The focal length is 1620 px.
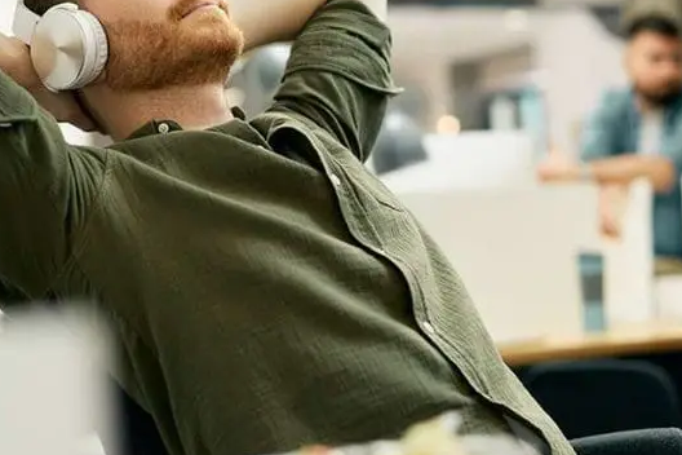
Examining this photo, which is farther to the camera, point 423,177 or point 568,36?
point 568,36

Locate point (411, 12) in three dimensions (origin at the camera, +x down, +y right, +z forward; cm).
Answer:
(-93, 30, 696)

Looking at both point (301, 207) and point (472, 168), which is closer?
point (301, 207)

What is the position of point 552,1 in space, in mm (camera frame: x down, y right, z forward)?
(-1032, 968, 7392)

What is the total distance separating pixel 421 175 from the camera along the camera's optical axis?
4.16 m

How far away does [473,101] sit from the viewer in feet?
22.8

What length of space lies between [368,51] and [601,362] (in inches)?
74.5

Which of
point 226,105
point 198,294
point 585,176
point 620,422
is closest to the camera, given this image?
point 198,294

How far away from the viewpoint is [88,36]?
1790mm

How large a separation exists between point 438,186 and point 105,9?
2339 mm

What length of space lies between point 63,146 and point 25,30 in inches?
14.2

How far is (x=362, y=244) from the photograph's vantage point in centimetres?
174

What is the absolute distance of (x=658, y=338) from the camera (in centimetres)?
377

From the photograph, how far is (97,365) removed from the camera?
1.61 meters

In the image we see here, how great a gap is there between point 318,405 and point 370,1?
67 cm

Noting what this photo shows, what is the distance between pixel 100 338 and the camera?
1.63 m

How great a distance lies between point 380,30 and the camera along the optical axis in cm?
206

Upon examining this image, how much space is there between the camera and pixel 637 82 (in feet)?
17.5

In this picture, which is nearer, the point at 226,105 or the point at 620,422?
the point at 226,105

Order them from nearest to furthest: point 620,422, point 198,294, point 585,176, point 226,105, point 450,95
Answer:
point 198,294 → point 226,105 → point 620,422 → point 585,176 → point 450,95

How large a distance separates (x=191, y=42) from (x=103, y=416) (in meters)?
0.46

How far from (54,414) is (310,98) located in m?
0.98

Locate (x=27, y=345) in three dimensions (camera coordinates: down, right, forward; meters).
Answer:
(0.07, -0.20, 1.02)
